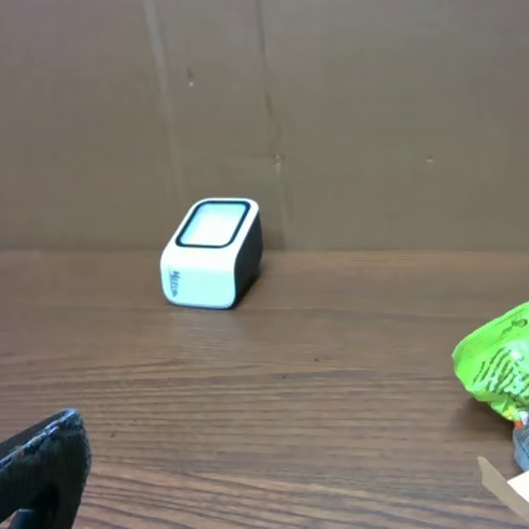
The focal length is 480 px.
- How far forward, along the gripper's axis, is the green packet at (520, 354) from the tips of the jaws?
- 211 mm.
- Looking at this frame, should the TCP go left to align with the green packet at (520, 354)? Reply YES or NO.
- NO.
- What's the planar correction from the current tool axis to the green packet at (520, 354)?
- 145 mm to the right; 130 mm down.
